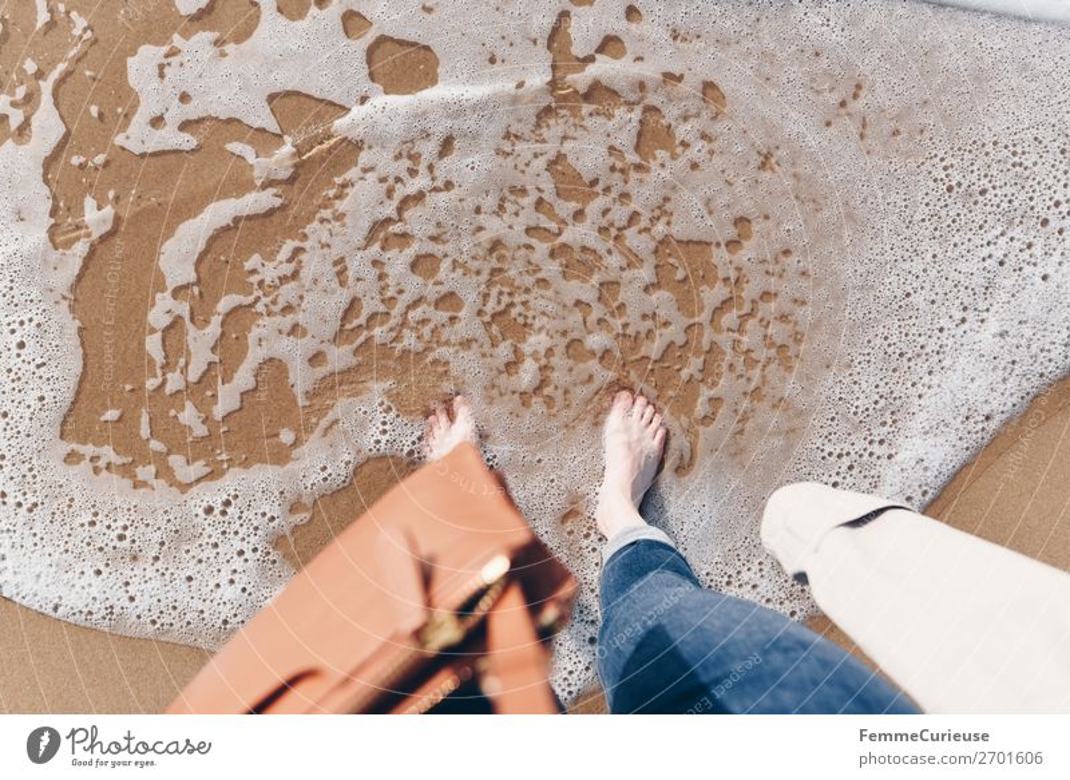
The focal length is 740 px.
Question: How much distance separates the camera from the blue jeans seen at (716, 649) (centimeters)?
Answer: 71.0 cm

